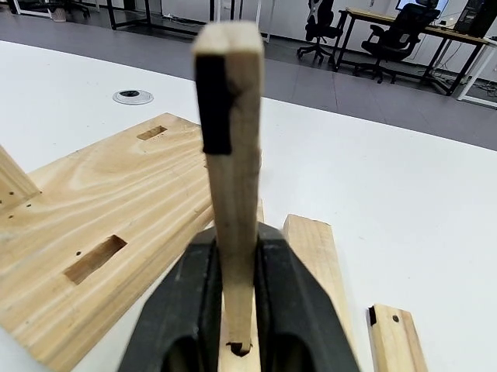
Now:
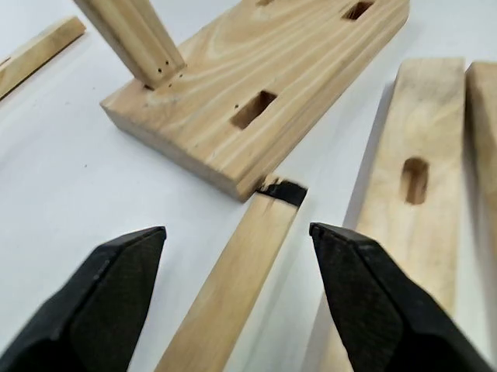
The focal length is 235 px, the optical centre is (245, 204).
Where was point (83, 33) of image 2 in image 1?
out of view
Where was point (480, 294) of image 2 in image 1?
out of view
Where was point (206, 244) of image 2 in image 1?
out of view
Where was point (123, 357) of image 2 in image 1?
on the gripper
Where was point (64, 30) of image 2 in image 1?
out of view
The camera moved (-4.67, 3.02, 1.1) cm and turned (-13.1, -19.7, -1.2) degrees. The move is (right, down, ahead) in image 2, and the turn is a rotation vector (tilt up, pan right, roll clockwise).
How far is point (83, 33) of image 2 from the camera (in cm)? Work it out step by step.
Match in image 1: out of view, so can't triangulate
Estimated depth ≈ 30.5 cm
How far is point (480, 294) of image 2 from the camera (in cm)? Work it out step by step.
Match in image 1: out of view, so can't triangulate
Estimated depth ≈ 10.1 cm
